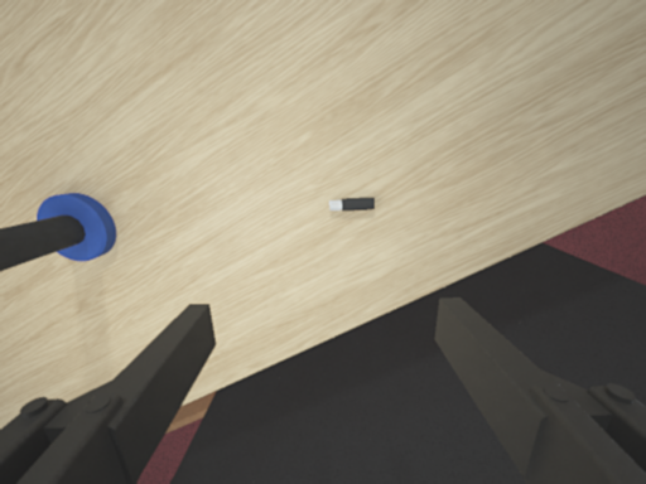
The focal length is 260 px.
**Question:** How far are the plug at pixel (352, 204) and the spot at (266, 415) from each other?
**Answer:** The actual distance between the plug at pixel (352, 204) and the spot at (266, 415) is close to 80.9 cm.

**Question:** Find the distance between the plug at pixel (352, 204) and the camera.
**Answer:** In camera coordinates, the plug at pixel (352, 204) has a depth of 32.1 cm.

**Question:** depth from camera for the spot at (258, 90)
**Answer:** From the look of it, the spot at (258, 90) is 29.9 cm from the camera.

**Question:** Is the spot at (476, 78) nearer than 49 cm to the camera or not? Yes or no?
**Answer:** yes

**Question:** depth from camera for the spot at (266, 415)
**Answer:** In camera coordinates, the spot at (266, 415) has a depth of 83.2 cm.

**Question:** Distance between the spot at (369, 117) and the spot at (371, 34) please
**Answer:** Measured point to point, the spot at (369, 117) and the spot at (371, 34) are 8.0 cm apart.

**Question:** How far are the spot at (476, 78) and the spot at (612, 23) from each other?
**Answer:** Measured point to point, the spot at (476, 78) and the spot at (612, 23) are 13.5 cm apart.

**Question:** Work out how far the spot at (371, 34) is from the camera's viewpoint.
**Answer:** From the look of it, the spot at (371, 34) is 27.8 cm from the camera.

